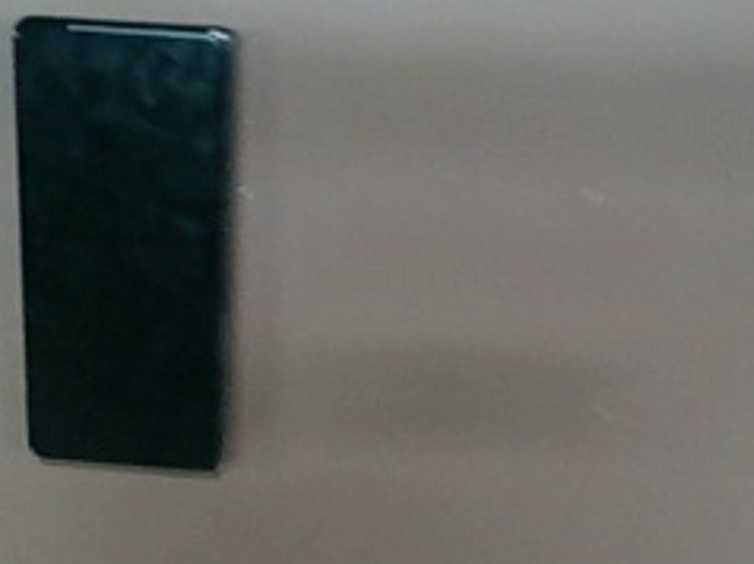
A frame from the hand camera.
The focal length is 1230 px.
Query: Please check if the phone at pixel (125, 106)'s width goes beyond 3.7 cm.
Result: Yes.
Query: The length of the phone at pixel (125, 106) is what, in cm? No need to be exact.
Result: The estimate for the length of the phone at pixel (125, 106) is 16 cm.
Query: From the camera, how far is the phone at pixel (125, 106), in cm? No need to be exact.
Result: The phone at pixel (125, 106) sits 41 cm from the camera.
